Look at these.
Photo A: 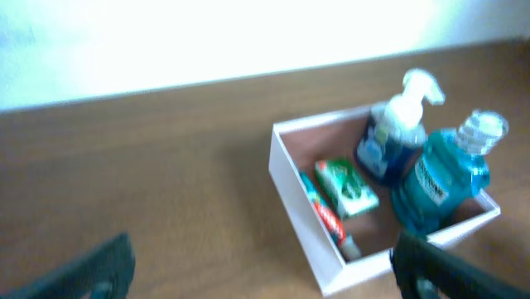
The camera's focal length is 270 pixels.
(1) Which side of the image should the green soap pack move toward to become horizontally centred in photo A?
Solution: left
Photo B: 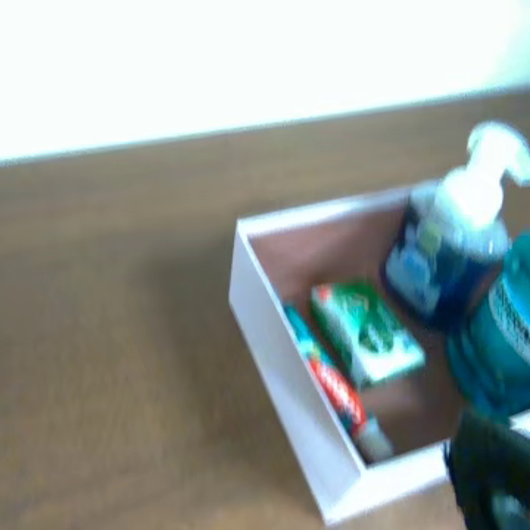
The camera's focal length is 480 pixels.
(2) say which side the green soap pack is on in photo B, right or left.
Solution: right
